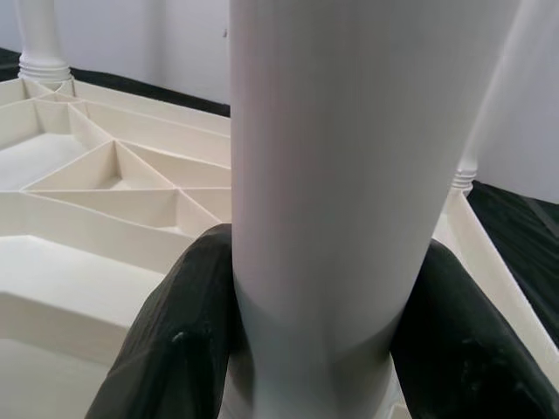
Operator: How far back from the lens is the surface at (288, 386), in inches? Just the number.
Robot: 2.7
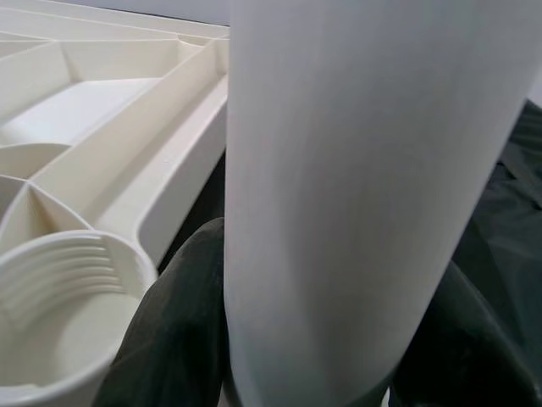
Operator: How far back from the lens is the surface at (292, 155), in inches? Just the number.
Robot: 2.2
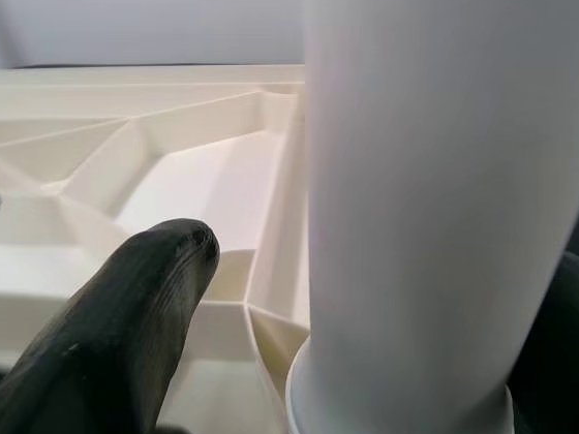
Operator: How far back from the lens is the surface at (528, 410), in inches? Just the number.
Robot: 2.6
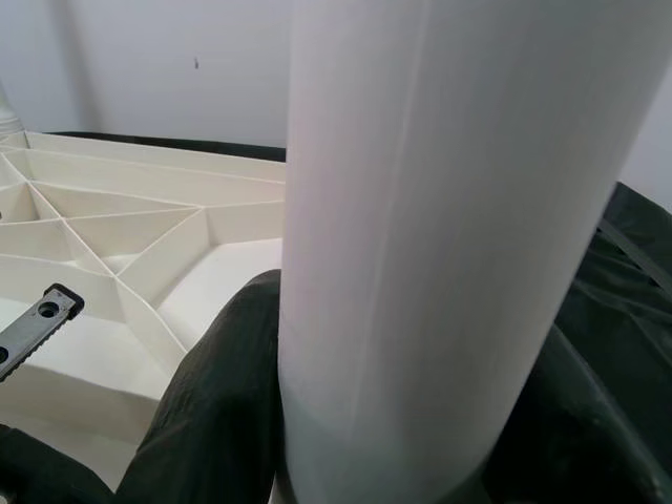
Operator: How far back from the lens is the surface at (191, 257), in inches? Just the number.
Robot: 13.1
